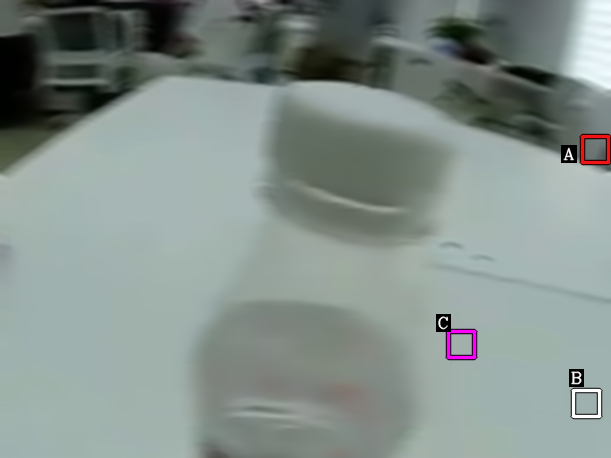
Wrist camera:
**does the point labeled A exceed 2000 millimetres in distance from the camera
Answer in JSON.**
{"answer": true}

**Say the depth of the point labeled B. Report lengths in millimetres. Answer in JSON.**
{"answer_mm": 257}

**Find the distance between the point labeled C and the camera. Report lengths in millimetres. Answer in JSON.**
{"answer_mm": 295}

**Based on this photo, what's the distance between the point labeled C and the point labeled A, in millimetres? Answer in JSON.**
{"answer_mm": 3159}

